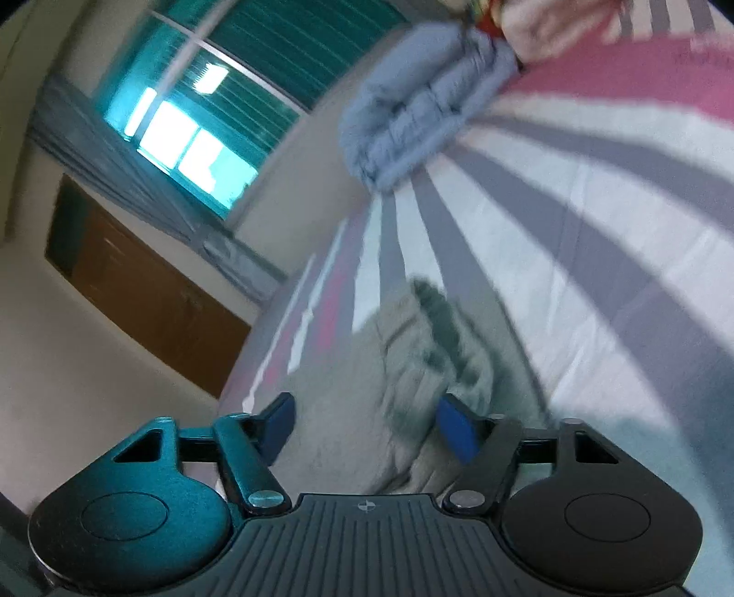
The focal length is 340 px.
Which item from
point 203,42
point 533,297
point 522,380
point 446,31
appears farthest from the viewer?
point 203,42

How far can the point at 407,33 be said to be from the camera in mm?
1254

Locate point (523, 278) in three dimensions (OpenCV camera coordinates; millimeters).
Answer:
(131, -32, 272)

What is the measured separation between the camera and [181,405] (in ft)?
6.876

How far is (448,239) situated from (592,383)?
11.99 inches

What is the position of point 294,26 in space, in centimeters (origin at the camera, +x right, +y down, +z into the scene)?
(-38.5, -146.8, 124.4)

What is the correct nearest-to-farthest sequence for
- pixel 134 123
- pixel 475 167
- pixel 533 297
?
pixel 533 297
pixel 475 167
pixel 134 123

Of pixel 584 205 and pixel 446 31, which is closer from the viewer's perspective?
pixel 584 205

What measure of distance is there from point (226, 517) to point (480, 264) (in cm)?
33.7

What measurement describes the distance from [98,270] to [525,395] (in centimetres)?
252.9

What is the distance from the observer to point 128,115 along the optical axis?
1.399 metres

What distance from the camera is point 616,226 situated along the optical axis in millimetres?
207

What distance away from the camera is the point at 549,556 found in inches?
1.48

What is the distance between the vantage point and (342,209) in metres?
1.704

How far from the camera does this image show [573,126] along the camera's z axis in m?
0.336

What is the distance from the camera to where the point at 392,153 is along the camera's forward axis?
0.800 meters

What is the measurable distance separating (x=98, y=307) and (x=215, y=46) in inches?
74.34

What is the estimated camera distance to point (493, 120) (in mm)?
582

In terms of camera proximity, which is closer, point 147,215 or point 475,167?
point 475,167

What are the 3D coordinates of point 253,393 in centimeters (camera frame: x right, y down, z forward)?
(-28.2, 18.9, 77.9)

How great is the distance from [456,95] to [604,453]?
2.835 ft

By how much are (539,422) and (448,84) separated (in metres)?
0.811
